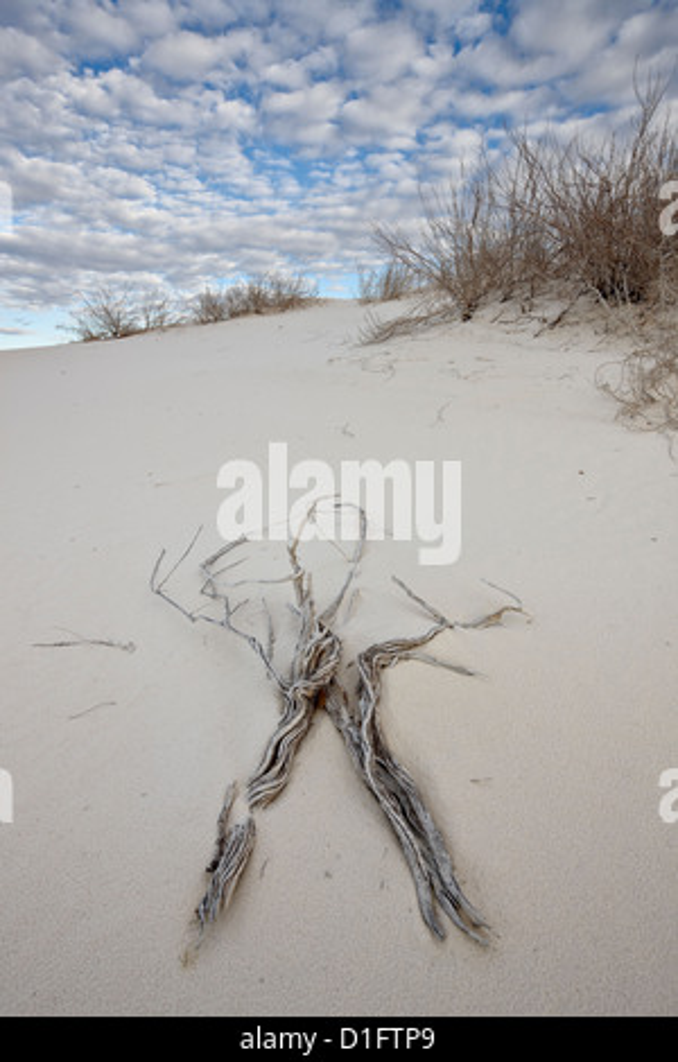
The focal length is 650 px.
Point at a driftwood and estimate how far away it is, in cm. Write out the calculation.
Location: (351, 728)
Endpoints: (242, 538), (437, 936)
Span in pixels = √((437 − 242)² + (936 − 538)²) = 443 px
Actual span ≈ 85.0 cm
Depth = focal length × actual span ÷ span in pixels = 650 × 85.0 ÷ 443 = 124.7 cm
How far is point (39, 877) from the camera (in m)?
1.109
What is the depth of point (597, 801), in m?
1.193
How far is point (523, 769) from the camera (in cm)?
124.7
